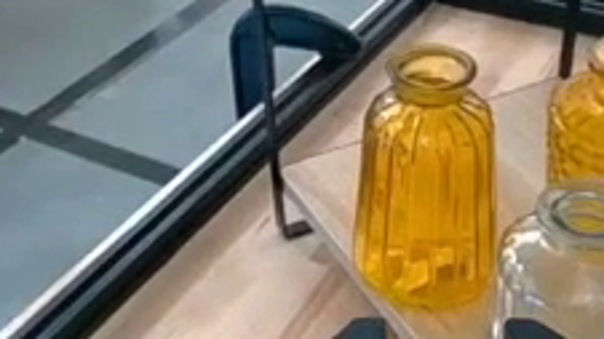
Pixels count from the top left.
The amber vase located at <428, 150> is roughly six centimetres across.
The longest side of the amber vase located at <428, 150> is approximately twelve centimetres.
